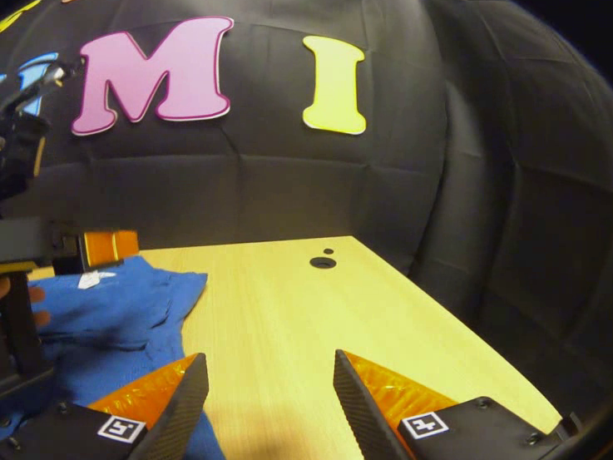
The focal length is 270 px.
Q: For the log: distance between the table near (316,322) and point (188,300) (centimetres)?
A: about 19.6 cm
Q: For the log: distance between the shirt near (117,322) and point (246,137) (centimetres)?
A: about 46.6 cm
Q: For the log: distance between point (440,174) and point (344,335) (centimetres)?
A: about 67.2 cm
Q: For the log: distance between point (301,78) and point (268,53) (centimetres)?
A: about 10.1 cm
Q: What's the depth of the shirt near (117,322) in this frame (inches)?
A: about 11.0 in
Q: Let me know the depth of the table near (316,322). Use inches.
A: about 14.1 in
